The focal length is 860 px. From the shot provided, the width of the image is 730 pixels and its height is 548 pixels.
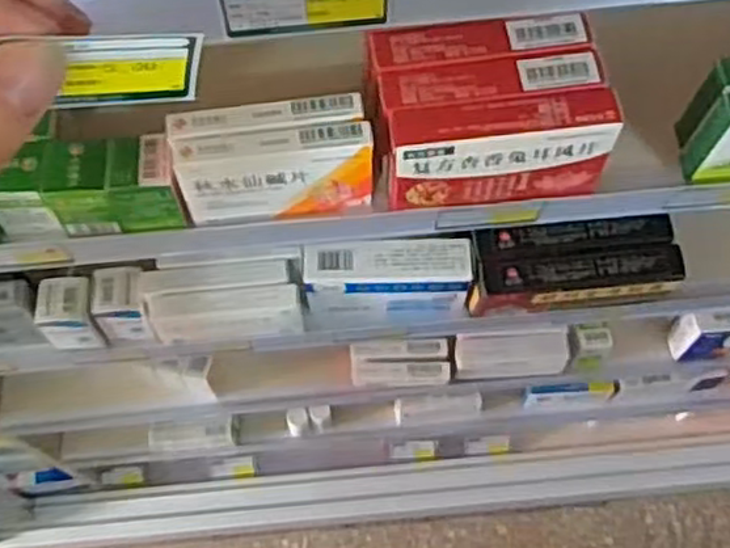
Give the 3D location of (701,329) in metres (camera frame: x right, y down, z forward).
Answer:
(0.361, 0.060, 0.941)

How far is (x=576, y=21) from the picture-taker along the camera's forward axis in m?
0.527

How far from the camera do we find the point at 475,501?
147.8 centimetres

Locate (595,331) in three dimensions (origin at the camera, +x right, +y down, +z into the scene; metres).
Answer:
(0.249, 0.062, 0.942)

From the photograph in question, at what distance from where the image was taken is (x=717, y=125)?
1.700 feet

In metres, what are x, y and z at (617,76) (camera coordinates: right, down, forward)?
(0.197, -0.154, 0.681)

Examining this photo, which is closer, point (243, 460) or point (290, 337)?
point (290, 337)

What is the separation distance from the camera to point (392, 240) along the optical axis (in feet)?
2.330

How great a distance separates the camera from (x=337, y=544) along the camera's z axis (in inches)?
56.53

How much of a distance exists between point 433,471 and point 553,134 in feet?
3.401

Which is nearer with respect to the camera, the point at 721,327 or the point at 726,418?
the point at 721,327

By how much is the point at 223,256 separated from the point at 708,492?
1145 millimetres

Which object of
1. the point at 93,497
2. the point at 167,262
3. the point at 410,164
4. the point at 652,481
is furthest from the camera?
the point at 652,481

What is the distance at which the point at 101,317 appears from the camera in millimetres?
718

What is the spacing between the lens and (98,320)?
0.717 meters

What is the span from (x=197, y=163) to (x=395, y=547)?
1.088m

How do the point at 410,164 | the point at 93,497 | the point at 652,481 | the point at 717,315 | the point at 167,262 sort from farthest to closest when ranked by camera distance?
the point at 652,481, the point at 93,497, the point at 717,315, the point at 167,262, the point at 410,164

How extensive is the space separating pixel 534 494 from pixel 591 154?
3.505 feet

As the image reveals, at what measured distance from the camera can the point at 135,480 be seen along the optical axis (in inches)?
53.56

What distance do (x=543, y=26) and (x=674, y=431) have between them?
108.0cm

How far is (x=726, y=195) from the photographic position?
58.2 cm

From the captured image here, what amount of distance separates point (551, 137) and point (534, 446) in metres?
1.009

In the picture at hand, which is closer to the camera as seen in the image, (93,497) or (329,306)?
(329,306)
